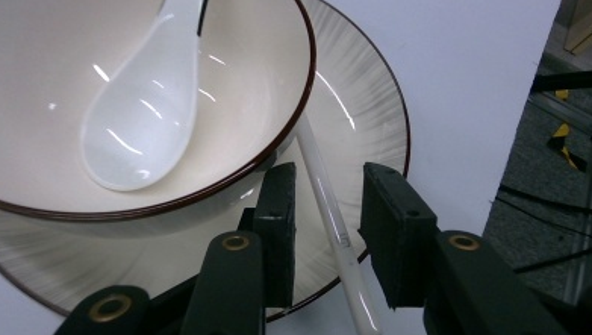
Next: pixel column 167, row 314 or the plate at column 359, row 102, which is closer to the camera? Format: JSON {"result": "pixel column 167, row 314"}
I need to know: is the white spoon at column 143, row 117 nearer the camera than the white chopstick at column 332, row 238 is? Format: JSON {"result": false}
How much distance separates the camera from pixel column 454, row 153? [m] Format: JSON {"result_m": 0.180}
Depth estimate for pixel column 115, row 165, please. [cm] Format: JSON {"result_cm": 13.5}
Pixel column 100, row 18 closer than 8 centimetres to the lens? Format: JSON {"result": false}
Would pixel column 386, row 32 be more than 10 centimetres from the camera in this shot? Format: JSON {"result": true}
